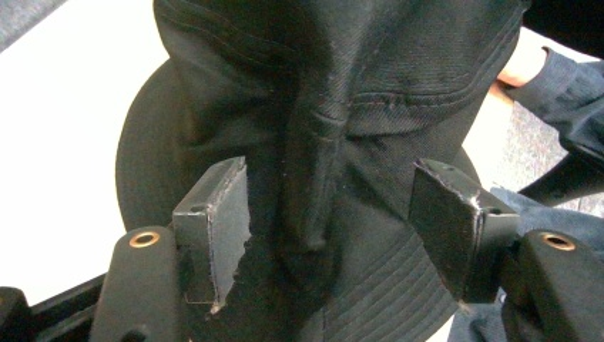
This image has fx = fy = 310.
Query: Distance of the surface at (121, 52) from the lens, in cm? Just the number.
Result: 38.2
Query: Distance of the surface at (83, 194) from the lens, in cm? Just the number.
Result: 32.1
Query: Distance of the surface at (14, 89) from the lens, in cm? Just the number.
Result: 34.9
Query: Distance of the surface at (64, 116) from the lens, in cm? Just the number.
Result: 34.7
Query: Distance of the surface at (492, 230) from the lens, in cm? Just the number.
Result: 7.2
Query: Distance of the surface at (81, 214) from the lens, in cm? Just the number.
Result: 31.5
